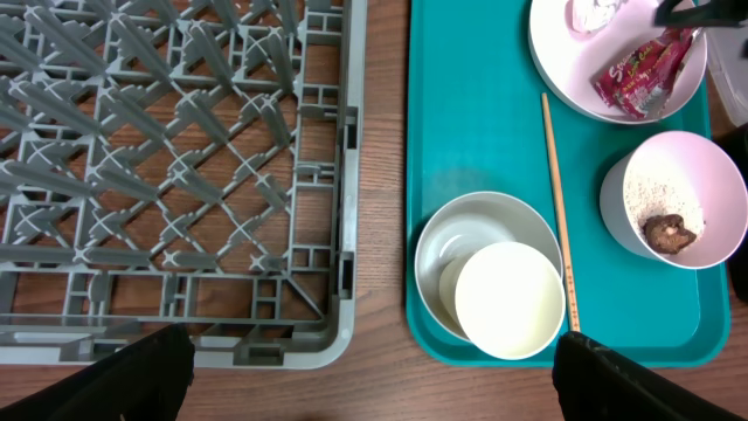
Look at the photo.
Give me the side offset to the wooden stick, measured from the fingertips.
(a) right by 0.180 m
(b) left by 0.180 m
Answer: a
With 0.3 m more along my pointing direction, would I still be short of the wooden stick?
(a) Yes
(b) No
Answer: b
